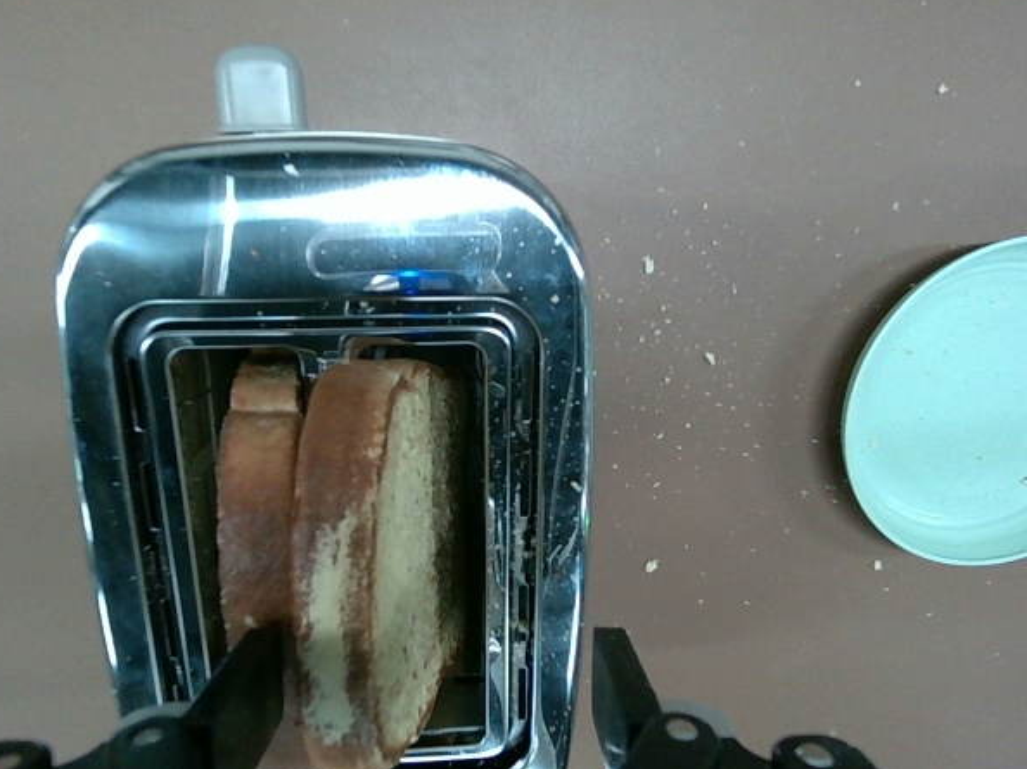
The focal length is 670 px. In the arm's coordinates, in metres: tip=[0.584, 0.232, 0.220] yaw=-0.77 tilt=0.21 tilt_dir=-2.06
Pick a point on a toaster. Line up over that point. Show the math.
Toaster: pixel (545, 496)
Going straight down, the gripper lands at: (437, 613)
Gap right in the image ≈ 0.033 m
Gap up in the image ≈ 0.021 m
Image right, in the arm's axes = (cos(yaw), sin(yaw)) = (cos(-0.77), sin(-0.77)) = (0.718, -0.696)
Image up, in the arm's axes = (-sin(yaw), cos(yaw)) = (0.696, 0.718)
Move = gap right × image right + gap up × image up = 0.033 × (0.718, -0.696) + 0.021 × (0.696, 0.718) = (0.038, -0.008) m
New position = tip + move = (0.584, 0.232) + (0.038, -0.008) = (0.622, 0.224) m
Length of the move = √(0.038² + (-0.008)²) = 0.039 m
Lined up before the move (within 0.02 m)? 0.039 ≥ 0.02, so no
